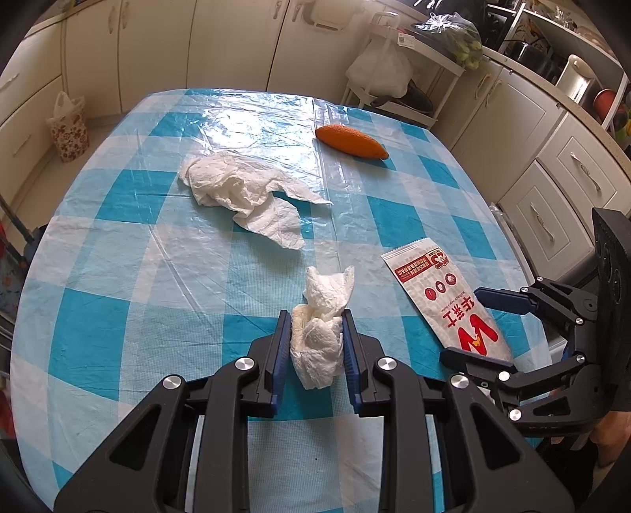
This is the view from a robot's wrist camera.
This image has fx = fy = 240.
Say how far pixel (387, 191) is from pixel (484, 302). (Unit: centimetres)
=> That's roughly 14 cm.
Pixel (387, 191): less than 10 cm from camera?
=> no
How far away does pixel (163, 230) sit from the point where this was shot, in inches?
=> Maybe 5 in.
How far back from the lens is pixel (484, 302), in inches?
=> The camera is 7 in from pixel (484, 302).
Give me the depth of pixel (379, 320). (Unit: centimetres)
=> Roughly 15 cm.
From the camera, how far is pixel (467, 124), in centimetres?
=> 72 cm from the camera.
